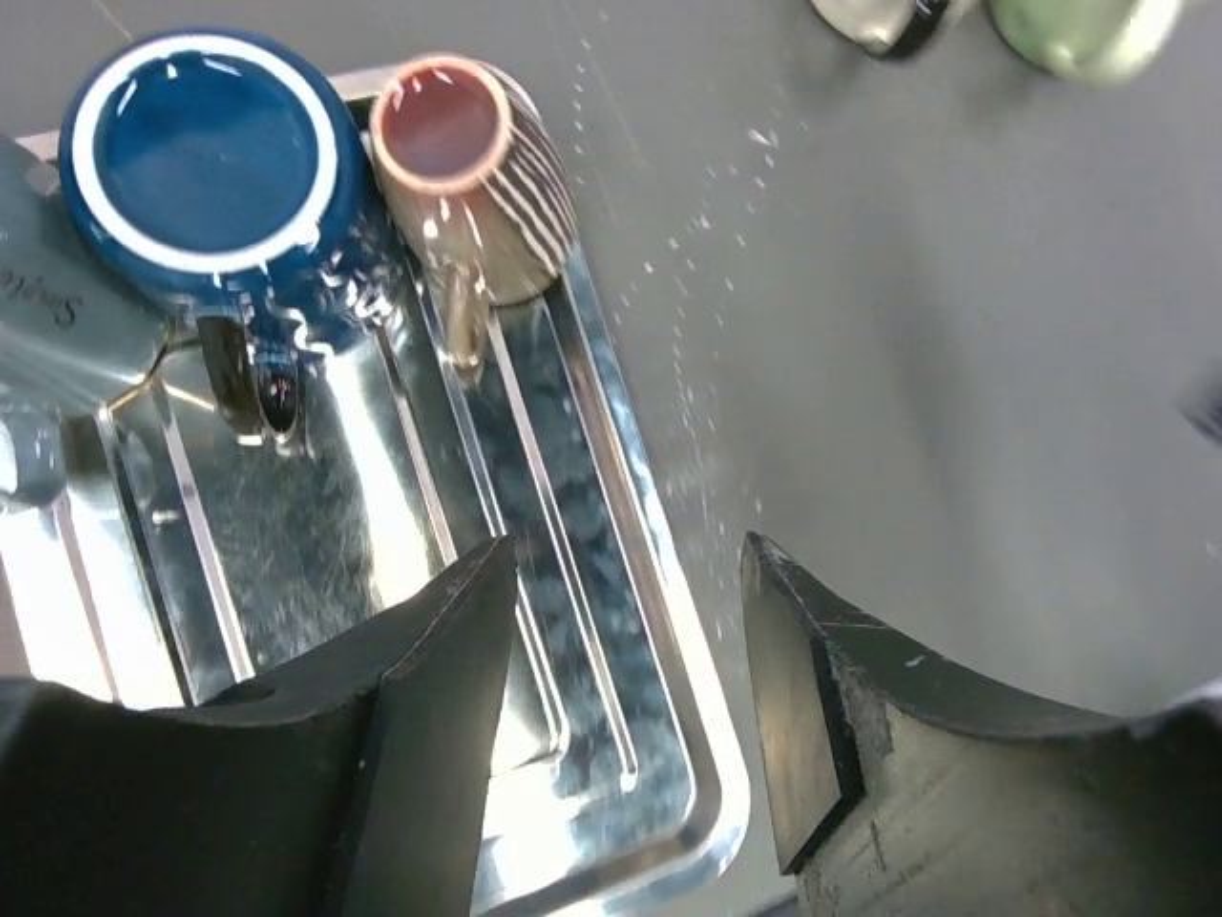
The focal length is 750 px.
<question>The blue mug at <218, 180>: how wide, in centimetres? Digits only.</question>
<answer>7.7</answer>
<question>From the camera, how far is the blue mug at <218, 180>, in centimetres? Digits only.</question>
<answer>21.2</answer>
